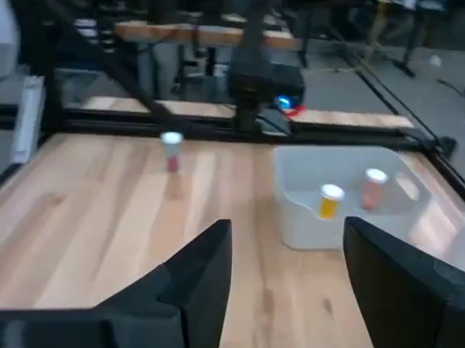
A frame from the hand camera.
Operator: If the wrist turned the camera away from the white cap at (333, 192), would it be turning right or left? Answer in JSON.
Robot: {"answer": "left"}
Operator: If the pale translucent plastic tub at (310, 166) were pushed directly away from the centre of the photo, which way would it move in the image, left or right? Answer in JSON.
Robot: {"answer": "right"}
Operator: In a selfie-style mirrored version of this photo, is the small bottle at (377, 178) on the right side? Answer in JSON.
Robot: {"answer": "no"}
